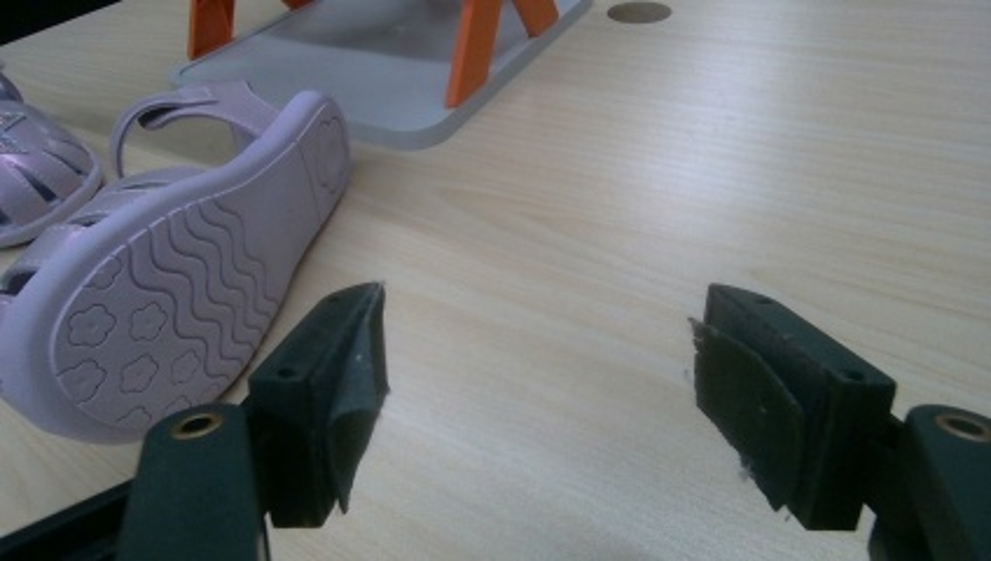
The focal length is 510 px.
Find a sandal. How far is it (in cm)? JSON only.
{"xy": [143, 291], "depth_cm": 14.0}
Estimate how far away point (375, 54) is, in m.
0.365
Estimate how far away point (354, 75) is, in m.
0.343
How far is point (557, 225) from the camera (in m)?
0.230
